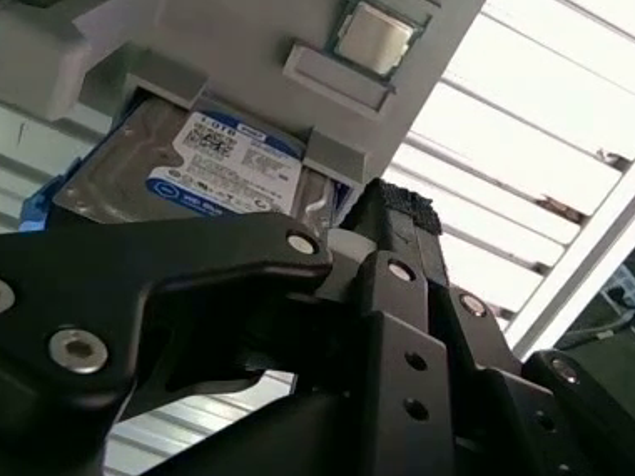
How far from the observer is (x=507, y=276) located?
1.357 ft

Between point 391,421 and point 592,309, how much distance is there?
1432mm

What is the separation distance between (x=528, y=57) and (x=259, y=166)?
0.153 meters

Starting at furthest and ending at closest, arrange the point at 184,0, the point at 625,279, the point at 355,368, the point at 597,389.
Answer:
the point at 625,279 → the point at 184,0 → the point at 597,389 → the point at 355,368

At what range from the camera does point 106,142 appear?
0.916ft

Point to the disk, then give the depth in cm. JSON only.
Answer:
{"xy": [209, 162], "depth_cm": 30.0}

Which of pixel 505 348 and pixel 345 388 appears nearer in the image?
pixel 345 388

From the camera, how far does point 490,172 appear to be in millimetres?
380

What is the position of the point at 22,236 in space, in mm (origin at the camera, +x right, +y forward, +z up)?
(-37, 85, 0)

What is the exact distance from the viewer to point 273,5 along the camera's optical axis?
0.336 metres

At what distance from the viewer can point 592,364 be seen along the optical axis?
1.462 m

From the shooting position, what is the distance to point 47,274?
0.081 metres

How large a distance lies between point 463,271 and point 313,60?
0.536 ft

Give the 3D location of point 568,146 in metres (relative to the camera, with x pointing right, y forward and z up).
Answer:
(0.142, 0.368, 0.052)

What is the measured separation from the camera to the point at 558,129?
14.33 inches

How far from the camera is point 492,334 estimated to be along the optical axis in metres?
0.119

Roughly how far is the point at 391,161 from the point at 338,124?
0.122ft

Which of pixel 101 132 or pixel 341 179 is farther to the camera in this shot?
pixel 101 132
